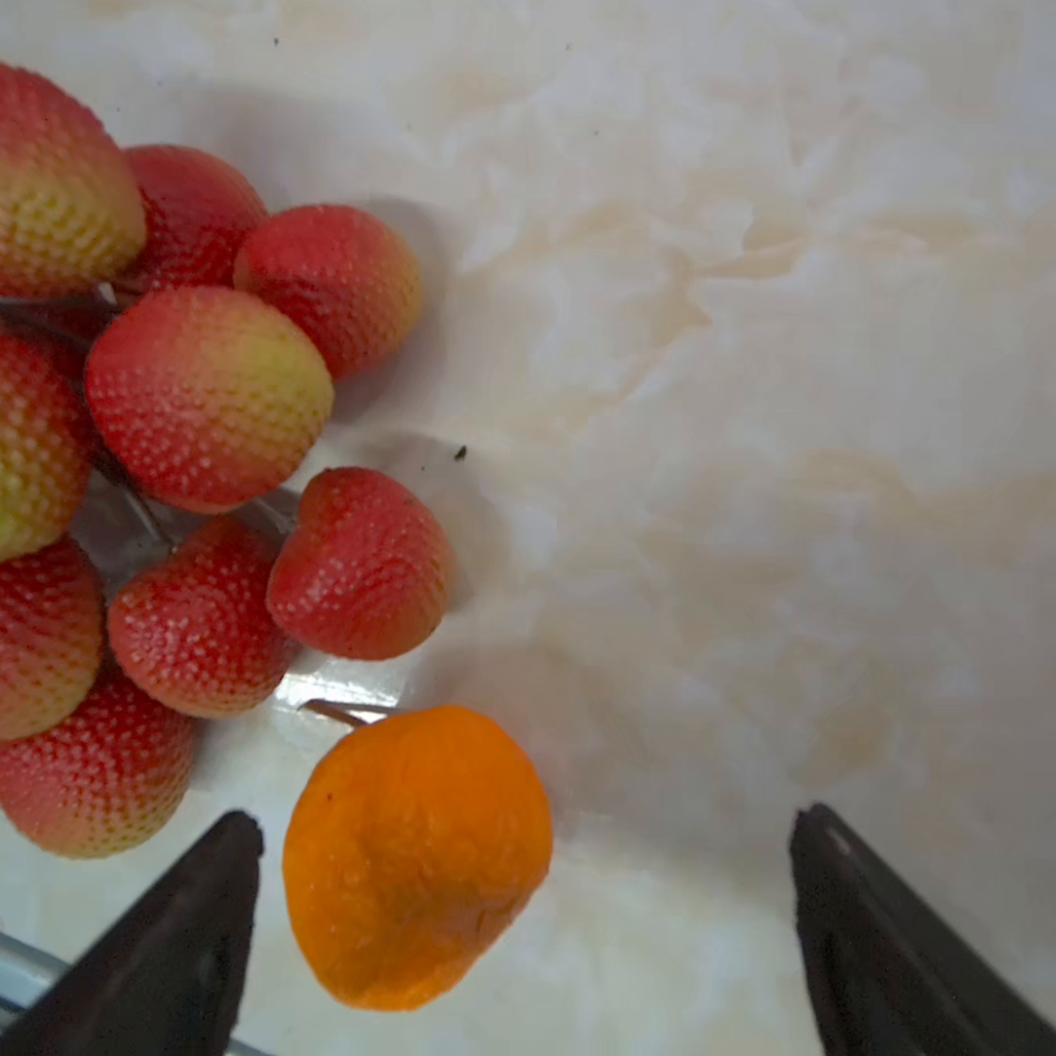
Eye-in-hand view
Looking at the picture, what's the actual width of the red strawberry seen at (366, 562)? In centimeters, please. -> Approx. 3.4 centimeters.
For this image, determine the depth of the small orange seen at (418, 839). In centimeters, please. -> Approx. 11.5 centimeters.
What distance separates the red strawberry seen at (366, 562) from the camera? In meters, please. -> Approx. 0.127 meters.
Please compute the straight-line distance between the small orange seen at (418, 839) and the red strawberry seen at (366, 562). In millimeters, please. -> Approx. 47 millimeters.
